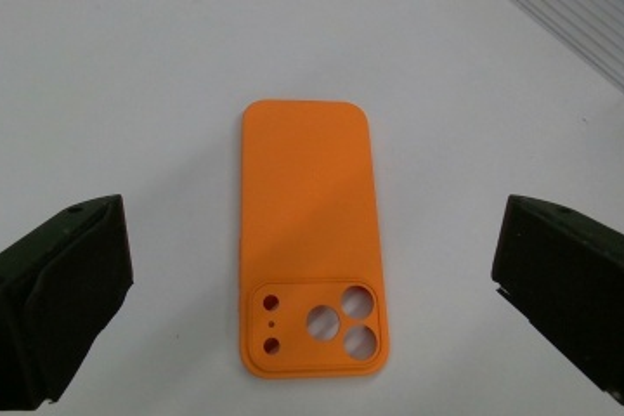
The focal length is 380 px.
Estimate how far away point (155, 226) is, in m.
0.207
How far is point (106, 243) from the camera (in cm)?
6.9
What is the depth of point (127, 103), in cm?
22.7
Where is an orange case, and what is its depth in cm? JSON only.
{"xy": [311, 215], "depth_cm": 20.4}
